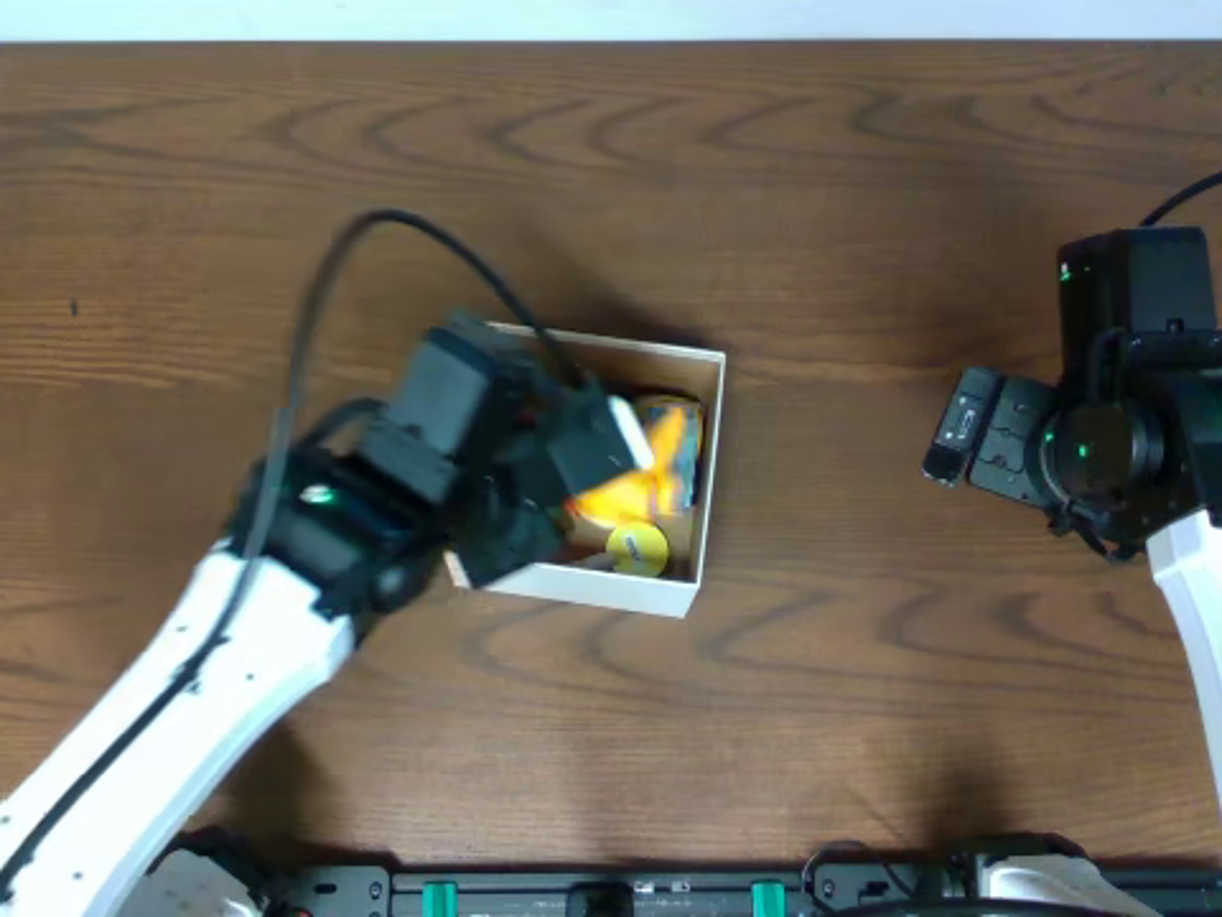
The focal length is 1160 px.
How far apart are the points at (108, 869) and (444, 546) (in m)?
0.189
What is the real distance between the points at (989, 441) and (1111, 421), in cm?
16.2
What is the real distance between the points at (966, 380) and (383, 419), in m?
0.338
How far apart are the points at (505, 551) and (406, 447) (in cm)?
14.1
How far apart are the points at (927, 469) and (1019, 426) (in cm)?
5.6
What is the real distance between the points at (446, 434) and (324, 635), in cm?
11.0
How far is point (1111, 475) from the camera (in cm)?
47.4
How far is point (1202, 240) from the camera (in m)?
0.510
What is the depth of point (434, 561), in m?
0.524
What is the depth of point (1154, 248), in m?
0.510
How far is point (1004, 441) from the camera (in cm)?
63.3
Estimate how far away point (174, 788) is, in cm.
43.3
